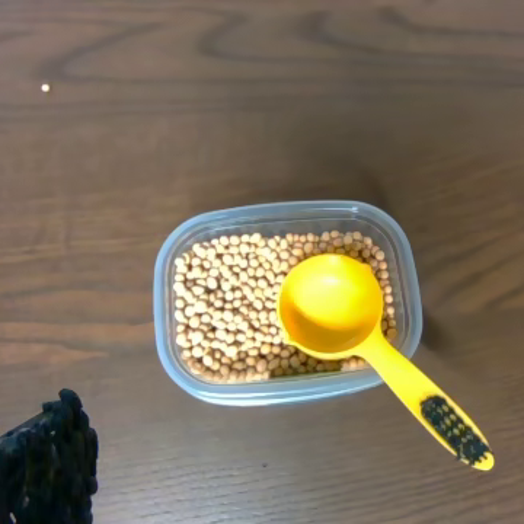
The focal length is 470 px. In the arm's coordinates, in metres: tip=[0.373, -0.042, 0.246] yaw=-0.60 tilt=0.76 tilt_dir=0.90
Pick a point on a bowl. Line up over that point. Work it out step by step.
Bowl: pixel (322, 216)
Where the gripper would land: (291, 422)
Error right in the image ≈ 0.017 m
Error up in the image ≈ 0.128 m
Image right, in the arm's axes = (cos(yaw), sin(yaw)) = (cos(-0.60), sin(-0.60)) = (0.825, -0.565)
Image up, in the arm's axes = (-sin(yaw), cos(yaw)) = (0.565, 0.825)
Move = error right × image right + error up × image up = 0.017 × (0.825, -0.565) + 0.128 × (0.565, 0.825) = (0.086, 0.096) m
New position = tip + move = (0.373, -0.042) + (0.086, 0.096) = (0.459, 0.054) m
Length of the move = √(0.086² + 0.096²) = 0.129 m
Lined up to begin with (within 0.02 m)? 0.129 ≥ 0.02, so no
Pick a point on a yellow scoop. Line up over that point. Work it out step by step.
Yellow scoop: pixel (332, 304)
Where the gripper would land: (291, 422)
Error right in the image ≈ 0.023 m
Error up in the image ≈ 0.070 m
Image right, in the arm's axes = (cos(yaw), sin(yaw)) = (cos(-0.60), sin(-0.60)) = (0.825, -0.565)
Image up, in the arm's axes = (-sin(yaw), cos(yaw)) = (0.565, 0.825)
Move = error right × image right + error up × image up = 0.023 × (0.825, -0.565) + 0.070 × (0.565, 0.825) = (0.059, 0.045) m
New position = tip + move = (0.373, -0.042) + (0.059, 0.045) = (0.432, 0.003) m
Length of the move = √(0.059² + 0.045²) = 0.074 m
Lined up to begin with (within 0.02 m)? 0.074 ≥ 0.02, so no
